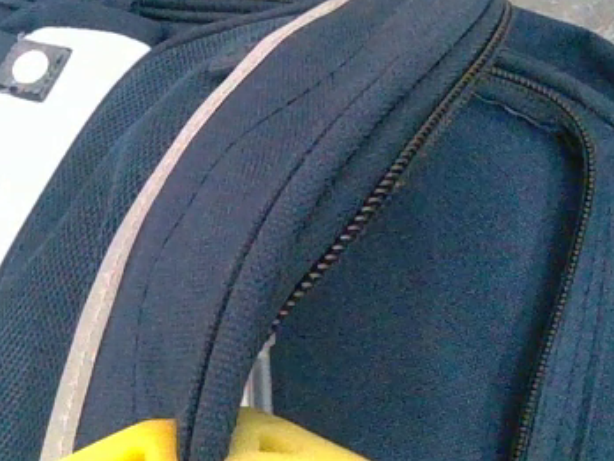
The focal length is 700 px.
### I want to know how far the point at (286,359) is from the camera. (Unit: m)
Approx. 0.185m.

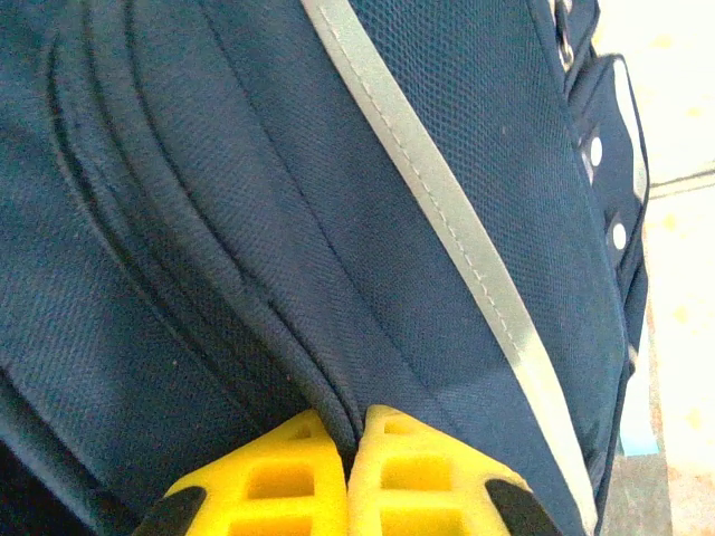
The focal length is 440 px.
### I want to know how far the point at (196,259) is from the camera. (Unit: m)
Approx. 0.068m.

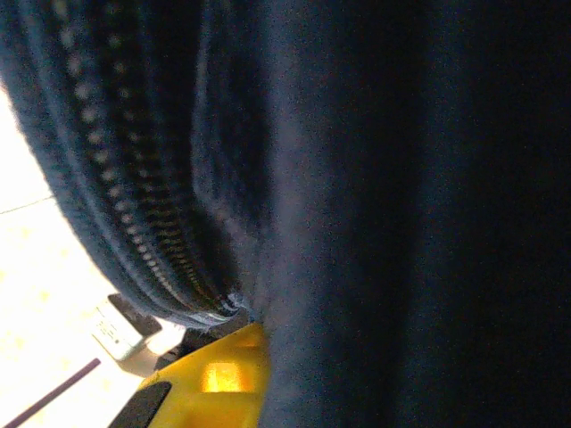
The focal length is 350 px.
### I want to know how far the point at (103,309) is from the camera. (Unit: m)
Approx. 0.246m.

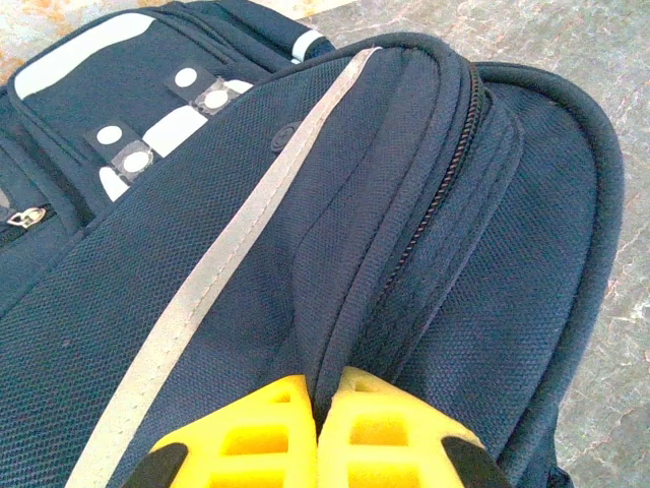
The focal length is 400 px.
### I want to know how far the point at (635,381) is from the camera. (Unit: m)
Approx. 0.259m.

